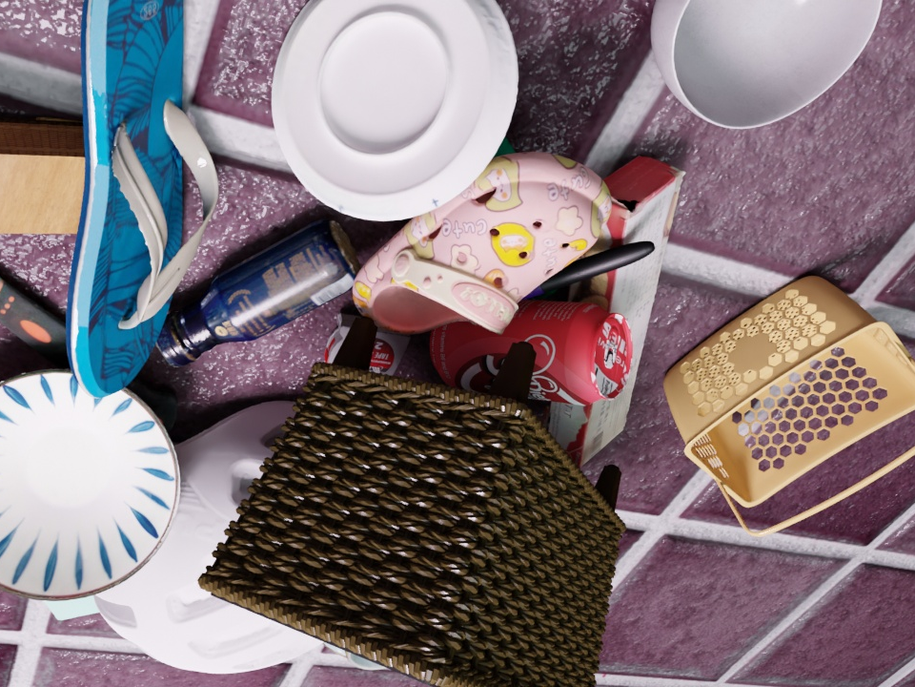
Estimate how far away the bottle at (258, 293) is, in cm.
64.6
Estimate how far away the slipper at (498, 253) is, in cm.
56.4
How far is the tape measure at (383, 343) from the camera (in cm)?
71.8
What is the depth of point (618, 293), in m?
0.686
